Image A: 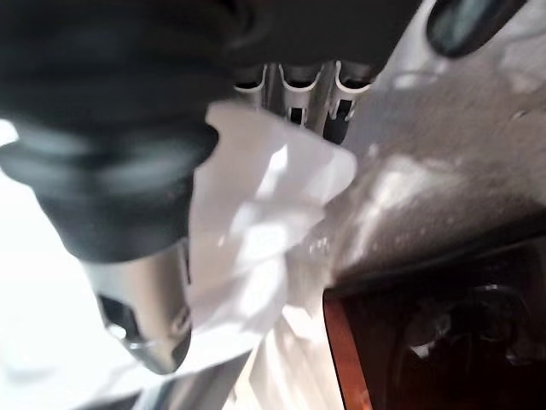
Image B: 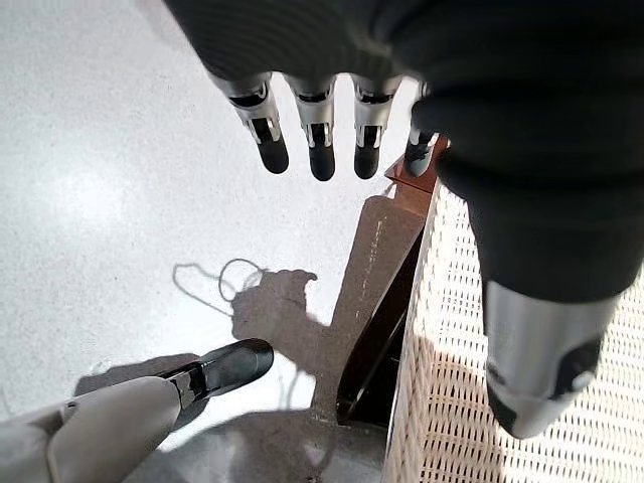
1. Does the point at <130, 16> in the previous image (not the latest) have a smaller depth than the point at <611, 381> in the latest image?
Yes.
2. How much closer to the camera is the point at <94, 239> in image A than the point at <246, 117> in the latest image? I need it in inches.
2.8 inches.
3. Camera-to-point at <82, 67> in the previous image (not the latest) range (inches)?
~1.7 inches.
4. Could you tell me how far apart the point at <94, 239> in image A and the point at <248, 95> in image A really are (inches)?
~3.9 inches.
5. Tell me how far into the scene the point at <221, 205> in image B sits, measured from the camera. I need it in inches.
~22.3 inches.
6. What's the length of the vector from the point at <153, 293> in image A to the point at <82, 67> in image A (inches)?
~2.1 inches.
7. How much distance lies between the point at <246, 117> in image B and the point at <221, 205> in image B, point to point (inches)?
~18.2 inches.
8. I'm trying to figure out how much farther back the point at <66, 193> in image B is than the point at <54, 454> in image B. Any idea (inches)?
~12.5 inches.
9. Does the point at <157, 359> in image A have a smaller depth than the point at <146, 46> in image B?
Yes.
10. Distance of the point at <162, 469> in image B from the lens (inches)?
~18.3 inches.
